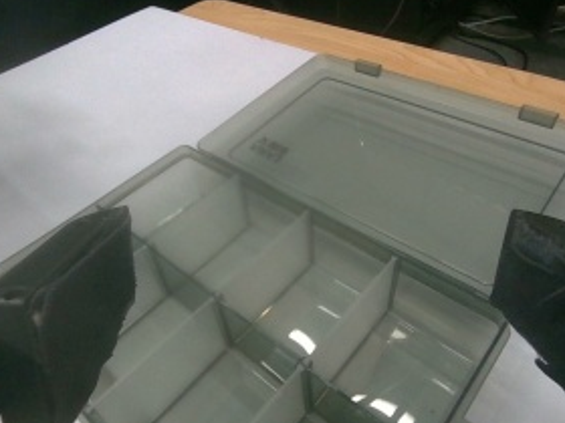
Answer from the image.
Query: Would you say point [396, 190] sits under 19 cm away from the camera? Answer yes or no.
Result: no
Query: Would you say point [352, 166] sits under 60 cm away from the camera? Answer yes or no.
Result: yes
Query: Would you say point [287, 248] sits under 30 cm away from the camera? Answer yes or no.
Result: yes
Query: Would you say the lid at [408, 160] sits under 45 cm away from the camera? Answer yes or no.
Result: yes
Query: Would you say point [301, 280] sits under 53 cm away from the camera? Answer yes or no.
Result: yes
